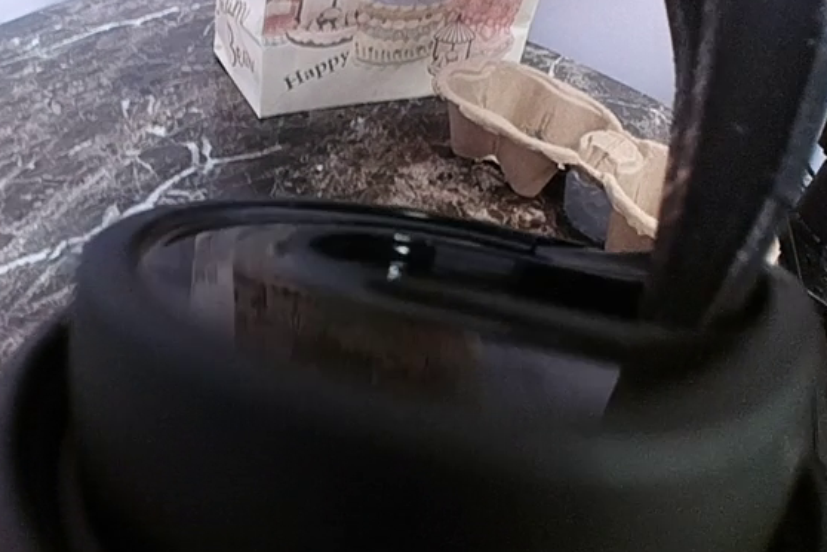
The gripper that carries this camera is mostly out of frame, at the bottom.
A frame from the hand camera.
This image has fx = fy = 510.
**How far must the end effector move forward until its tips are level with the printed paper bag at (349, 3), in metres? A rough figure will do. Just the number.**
0.24

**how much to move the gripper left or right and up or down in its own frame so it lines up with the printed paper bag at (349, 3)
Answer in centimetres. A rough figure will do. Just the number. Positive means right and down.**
[-2, -12]

